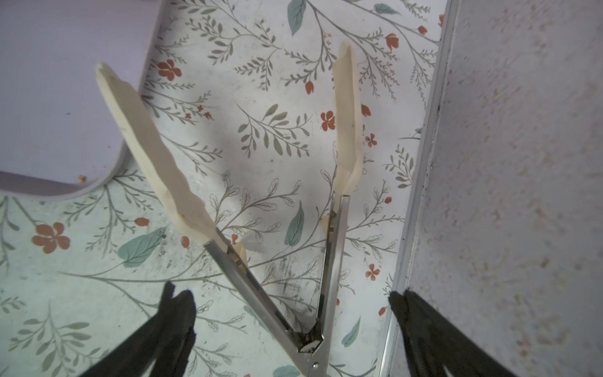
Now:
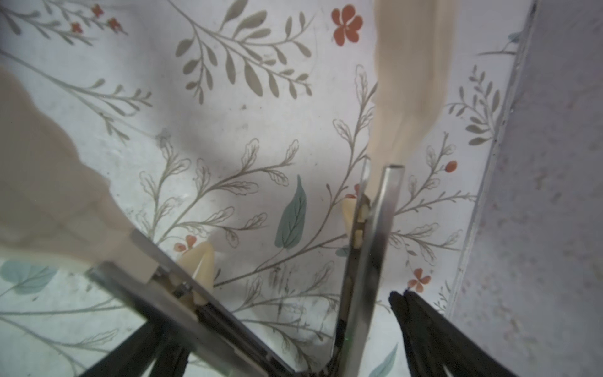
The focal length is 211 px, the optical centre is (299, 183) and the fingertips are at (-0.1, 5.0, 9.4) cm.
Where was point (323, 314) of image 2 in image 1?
[312, 293]
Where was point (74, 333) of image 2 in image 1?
[153, 296]
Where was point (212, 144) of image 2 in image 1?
[252, 180]
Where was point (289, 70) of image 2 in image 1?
[297, 142]
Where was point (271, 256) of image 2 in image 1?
[282, 250]
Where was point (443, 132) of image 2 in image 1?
[382, 179]
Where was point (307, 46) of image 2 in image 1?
[307, 130]
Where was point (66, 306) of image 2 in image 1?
[152, 277]
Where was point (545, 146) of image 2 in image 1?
[448, 191]
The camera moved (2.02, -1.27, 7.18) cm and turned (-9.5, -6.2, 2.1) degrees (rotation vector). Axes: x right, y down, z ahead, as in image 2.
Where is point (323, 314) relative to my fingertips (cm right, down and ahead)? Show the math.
In image 1: (312, 293)
Lens distortion: small
With the camera's turn undone = (312, 293) rotated by (9.5, 6.2, -2.1) degrees = (337, 252)
Disparity in y = 252 - 314 = -62 px
Pixels from centre = 252 - 183 = 69 px
Depth = (focal length * move down - pixels from centre * move ahead) / disparity = (211 * (-1.27) - 69 * 7.18) / (-62) = (-267.97 - 495.42) / (-62) = -763.39 / (-62) = 12.3 cm
Right of the camera: about 1.4 cm
Down from the camera: about 7.2 cm
Offset = (right, down, depth) - fingertips = (1.4, 7.2, 12.3) - (-0.1, 5.0, 9.4) = (1.5, 2.2, 2.9) cm
If I closed now, would that point be between the fingertips? no
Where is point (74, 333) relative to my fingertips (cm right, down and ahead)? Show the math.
In image 1: (153, 296)
Lens distortion: small
With the camera's turn undone = (153, 296) rotated by (9.5, 6.2, -2.1) degrees = (196, 253)
Disparity in x = 196 - 74 = 122 px
Pixels from centre = 196 - 299 = -103 px
Depth = (focal length * move right - pixels from centre * move ahead) / disparity = (211 * 2.02 - (-103) * 7.18) / 122 = (426.22 - (-739.54)) / 122 = 1165.76 / 122 = 9.6 cm
Right of the camera: about -10.3 cm
Down from the camera: about 6.4 cm
Offset = (right, down, depth) - fingertips = (-10.3, 6.4, 9.6) - (-0.1, 5.0, 9.4) = (-10.2, 1.4, 0.2) cm
If I closed now, would that point be between the fingertips? no
